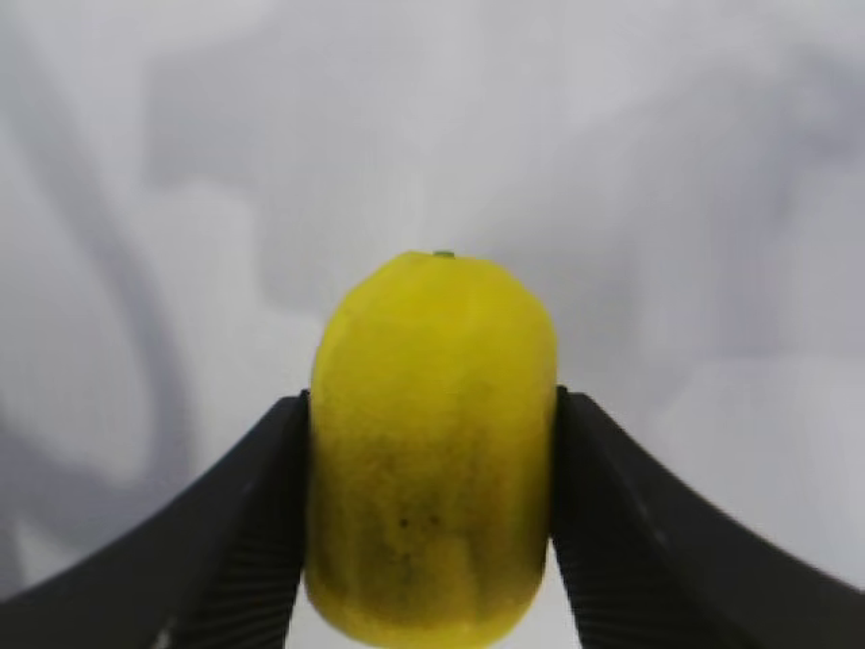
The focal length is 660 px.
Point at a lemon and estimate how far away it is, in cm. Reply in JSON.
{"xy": [434, 388], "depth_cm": 9.7}
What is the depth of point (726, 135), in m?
0.154
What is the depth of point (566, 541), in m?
0.108
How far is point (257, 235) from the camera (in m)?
0.162
